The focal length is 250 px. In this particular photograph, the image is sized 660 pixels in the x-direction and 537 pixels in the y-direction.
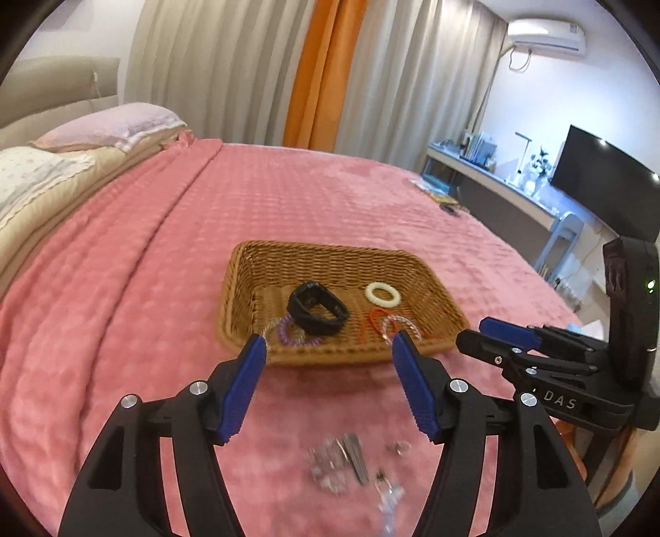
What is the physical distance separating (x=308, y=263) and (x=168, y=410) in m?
0.307

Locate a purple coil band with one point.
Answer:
(294, 335)

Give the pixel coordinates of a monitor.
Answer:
(606, 194)

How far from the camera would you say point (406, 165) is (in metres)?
2.067

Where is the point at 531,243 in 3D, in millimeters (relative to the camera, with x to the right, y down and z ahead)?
(1297, -196, 1244)

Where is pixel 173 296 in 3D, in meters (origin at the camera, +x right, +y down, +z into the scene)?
(-0.210, 0.030, 0.296)

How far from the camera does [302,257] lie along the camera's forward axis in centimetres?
35.8

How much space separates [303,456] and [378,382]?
0.121 metres

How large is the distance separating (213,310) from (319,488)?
23.8cm

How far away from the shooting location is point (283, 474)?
167 millimetres

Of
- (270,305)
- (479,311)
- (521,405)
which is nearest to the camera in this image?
(521,405)

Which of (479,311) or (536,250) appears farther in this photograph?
(536,250)

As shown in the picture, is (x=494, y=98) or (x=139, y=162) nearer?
(x=139, y=162)

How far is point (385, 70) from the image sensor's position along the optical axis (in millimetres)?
1524

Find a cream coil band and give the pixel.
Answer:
(383, 293)

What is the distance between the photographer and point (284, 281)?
14.15 inches

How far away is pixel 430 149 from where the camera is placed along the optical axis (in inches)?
75.96

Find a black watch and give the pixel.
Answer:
(317, 308)

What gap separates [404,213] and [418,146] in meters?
1.657

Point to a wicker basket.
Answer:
(243,289)

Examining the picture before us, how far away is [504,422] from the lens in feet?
0.198

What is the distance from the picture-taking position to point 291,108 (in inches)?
62.36
